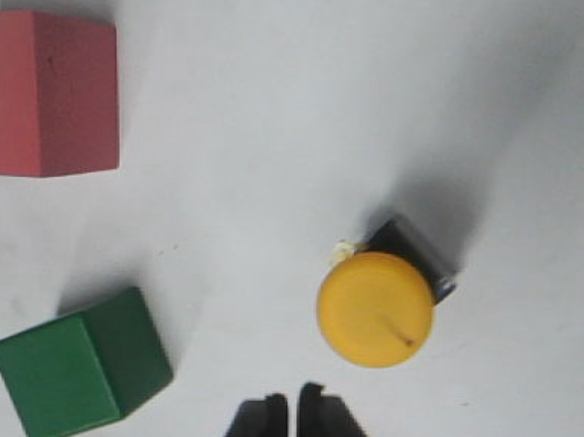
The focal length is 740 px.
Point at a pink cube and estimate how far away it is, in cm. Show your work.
Location: (6, 89)
Edge pixels: (6, 11), (9, 174)
Span in pixels = √((9 − 6)² + (174 − 11)²) = 163 px
Real span ≈ 5.8 cm
Distance = focal length × real span ÷ span in pixels = 740 × 5.8 ÷ 163 = 26.3 cm
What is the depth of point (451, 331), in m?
0.302
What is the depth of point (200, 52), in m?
0.310
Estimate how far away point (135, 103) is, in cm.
32.2
